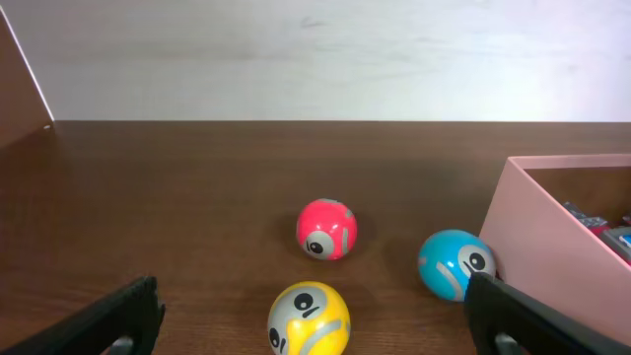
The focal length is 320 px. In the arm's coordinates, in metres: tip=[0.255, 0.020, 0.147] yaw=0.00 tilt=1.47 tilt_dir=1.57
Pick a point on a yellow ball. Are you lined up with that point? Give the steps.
Yellow ball: at (310, 319)
Spot straight below the gripper: below the picture
Offset right in the picture: about -0.005 m
Offset up in the picture: about 0.061 m
Picture right, in the arm's axes = (cos(yaw), sin(yaw)) = (cos(0.00), sin(0.00)) = (1.000, 0.000)
Picture up, in the arm's axes = (-sin(yaw), cos(yaw)) = (0.000, 1.000)
Move = offset right * picture right + offset up * picture up = -0.005 * (1.000, 0.000) + 0.061 * (0.000, 1.000) = (-0.005, 0.061) m
New position = tip + move = (0.255, 0.020) + (-0.005, 0.061) = (0.250, 0.081) m
Length of the move = sqrt((-0.005)^2 + 0.061^2) = 0.061 m
Lined up (within 0.02 m)? 0.061 >= 0.02, so no
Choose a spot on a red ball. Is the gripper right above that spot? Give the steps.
Red ball: at (327, 223)
Spot straight below the gripper: below the picture
Offset right in the picture: about 0.009 m
Offset up in the picture: about 0.161 m
Picture right, in the arm's axes = (cos(yaw), sin(yaw)) = (cos(0.00), sin(0.00)) = (1.000, 0.000)
Picture up, in the arm's axes = (-sin(yaw), cos(yaw)) = (0.000, 1.000)
Move = offset right * picture right + offset up * picture up = 0.009 * (1.000, 0.000) + 0.161 * (0.000, 1.000) = (0.009, 0.161) m
New position = tip + move = (0.255, 0.020) + (0.009, 0.161) = (0.264, 0.181) m
Length of the move = sqrt(0.009^2 + 0.161^2) = 0.161 m
Lined up (within 0.02 m)? 0.161 >= 0.02, so no
